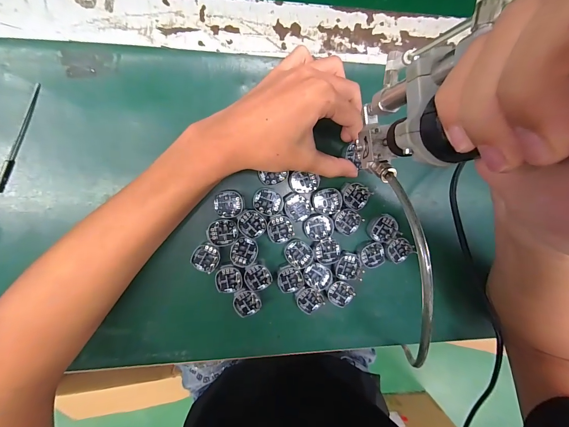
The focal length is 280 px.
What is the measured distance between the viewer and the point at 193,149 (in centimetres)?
21.7

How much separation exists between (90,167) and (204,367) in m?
0.375

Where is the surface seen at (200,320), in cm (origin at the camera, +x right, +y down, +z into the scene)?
(-8.4, 10.7, 28.1)

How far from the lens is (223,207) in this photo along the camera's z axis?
0.262 metres

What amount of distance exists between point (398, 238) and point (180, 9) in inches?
11.59

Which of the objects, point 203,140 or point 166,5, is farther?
point 166,5

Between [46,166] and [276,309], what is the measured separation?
247 millimetres

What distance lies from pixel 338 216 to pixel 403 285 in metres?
0.108

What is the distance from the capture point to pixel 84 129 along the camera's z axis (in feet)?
0.805

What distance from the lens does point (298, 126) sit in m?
0.216

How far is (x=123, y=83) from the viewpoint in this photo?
242 mm

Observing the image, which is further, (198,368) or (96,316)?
(198,368)

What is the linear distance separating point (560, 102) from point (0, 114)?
35.0cm

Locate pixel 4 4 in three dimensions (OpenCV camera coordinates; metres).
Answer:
(-0.228, -0.170, 0.229)

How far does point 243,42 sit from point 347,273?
0.788 ft

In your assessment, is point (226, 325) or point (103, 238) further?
point (226, 325)

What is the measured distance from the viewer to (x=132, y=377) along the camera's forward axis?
0.769 meters

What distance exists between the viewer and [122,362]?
273mm

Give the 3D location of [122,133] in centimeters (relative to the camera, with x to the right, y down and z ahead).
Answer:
(-14.5, -7.2, 25.1)

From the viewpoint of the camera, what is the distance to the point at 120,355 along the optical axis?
27.3cm

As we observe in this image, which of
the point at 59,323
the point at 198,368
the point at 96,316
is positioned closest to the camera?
the point at 59,323

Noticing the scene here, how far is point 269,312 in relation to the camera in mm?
288

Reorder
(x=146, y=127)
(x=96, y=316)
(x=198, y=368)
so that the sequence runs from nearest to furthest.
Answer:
(x=96, y=316) → (x=146, y=127) → (x=198, y=368)
